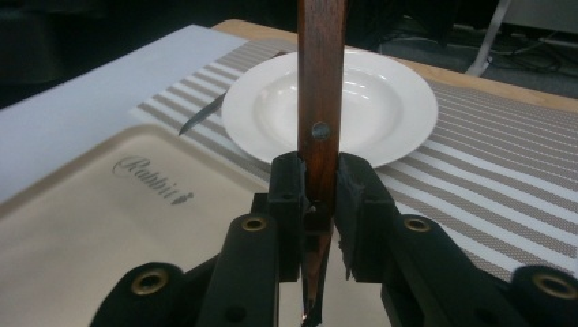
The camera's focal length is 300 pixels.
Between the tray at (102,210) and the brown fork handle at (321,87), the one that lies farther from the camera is the tray.
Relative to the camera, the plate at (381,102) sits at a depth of 32.0 cm.
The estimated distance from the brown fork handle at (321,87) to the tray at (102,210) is 25.9 cm.
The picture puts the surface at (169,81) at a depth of 42.1 cm.
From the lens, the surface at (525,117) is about 31.2 cm away.
